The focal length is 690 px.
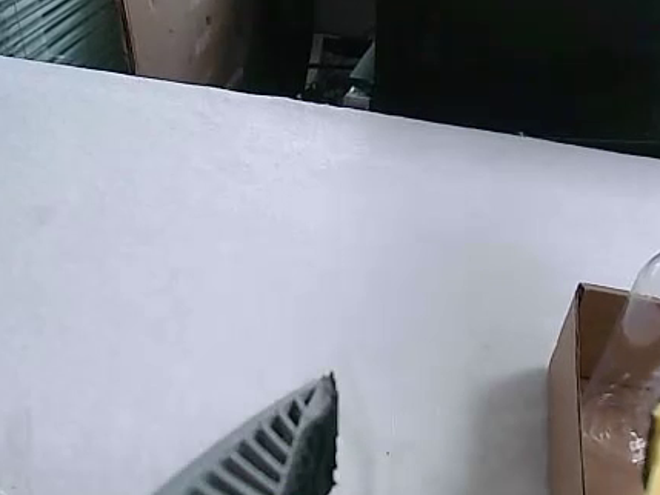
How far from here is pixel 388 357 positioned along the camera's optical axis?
37.7cm

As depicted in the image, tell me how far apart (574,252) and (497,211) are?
62 mm

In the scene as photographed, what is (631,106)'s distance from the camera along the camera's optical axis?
26.89 inches

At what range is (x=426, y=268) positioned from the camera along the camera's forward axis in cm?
43.5

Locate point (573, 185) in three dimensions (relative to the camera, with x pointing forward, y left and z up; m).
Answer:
(0.510, -0.183, 0.047)

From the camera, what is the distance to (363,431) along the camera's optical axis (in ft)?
1.12

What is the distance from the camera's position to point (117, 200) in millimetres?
481

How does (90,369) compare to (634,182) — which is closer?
(90,369)

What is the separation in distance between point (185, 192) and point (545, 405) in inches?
10.97

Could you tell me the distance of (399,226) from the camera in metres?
0.47

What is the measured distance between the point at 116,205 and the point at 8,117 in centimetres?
14.9

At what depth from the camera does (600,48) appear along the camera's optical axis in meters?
0.65

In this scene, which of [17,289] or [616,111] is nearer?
[17,289]

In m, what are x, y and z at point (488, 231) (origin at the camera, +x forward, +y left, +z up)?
(0.466, -0.108, 0.011)

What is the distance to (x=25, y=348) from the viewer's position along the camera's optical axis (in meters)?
0.38

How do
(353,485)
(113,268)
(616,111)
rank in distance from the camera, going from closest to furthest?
(353,485), (113,268), (616,111)

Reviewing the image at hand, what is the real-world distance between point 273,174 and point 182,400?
0.676 feet

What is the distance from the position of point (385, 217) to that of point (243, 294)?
0.12 m

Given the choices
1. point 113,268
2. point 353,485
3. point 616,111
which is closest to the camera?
point 353,485

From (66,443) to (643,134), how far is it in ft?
2.02

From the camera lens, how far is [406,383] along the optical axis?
363 mm

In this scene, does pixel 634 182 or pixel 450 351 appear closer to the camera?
pixel 450 351

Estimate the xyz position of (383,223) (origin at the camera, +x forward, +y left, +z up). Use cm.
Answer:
(46.9, -3.6, 1.6)
